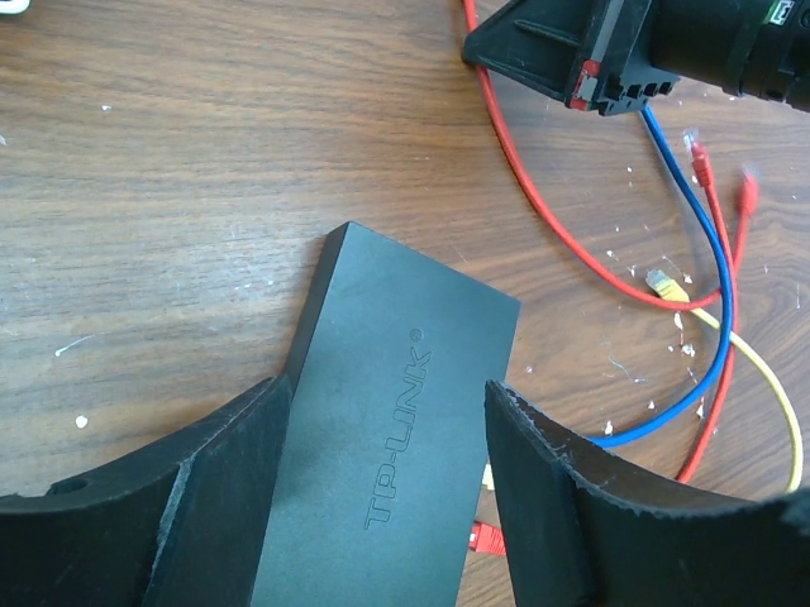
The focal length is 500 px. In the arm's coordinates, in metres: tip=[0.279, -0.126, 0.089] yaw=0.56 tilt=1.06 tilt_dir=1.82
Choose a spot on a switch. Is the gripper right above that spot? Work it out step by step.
Switch: pixel (405, 454)
Where the gripper would land: (326, 385)
Offset right in the image ~ 0.036 m
Offset up in the image ~ -0.030 m
Image right, in the arm's axes = (cos(yaw), sin(yaw)) = (cos(0.56), sin(0.56)) = (0.847, 0.531)
Image up, in the arm's axes = (-sin(yaw), cos(yaw)) = (-0.531, 0.847)
Move = offset right * image right + offset up * image up = 0.036 * (0.847, 0.531) + (-0.030) * (-0.531, 0.847) = (0.046, -0.006) m
New position = tip + move = (0.279, -0.126) + (0.046, -0.006) = (0.325, -0.132) m
Length of the move = sqrt(0.046**2 + (-0.006)**2) = 0.046 m
Lined up (within 0.02 m)? 0.046 >= 0.02, so no
